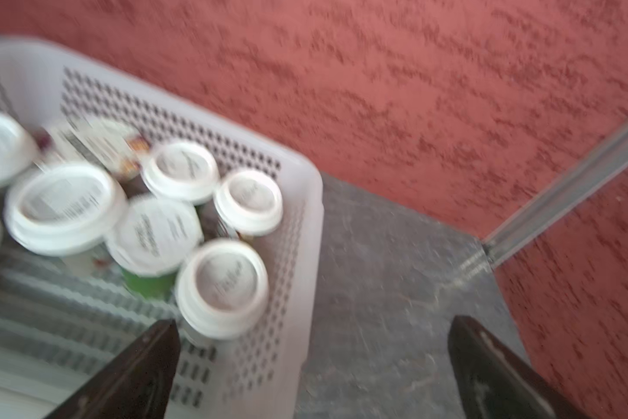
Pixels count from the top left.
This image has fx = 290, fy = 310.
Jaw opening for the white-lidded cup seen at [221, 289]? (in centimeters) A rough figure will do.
7 cm.
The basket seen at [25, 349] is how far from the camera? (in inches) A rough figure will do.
9 in.
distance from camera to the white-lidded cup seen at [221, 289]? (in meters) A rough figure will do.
0.23 m.
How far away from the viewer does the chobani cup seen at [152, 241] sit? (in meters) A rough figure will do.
0.25 m.
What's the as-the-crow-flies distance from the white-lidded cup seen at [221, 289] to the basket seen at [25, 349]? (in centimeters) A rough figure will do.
15 cm.
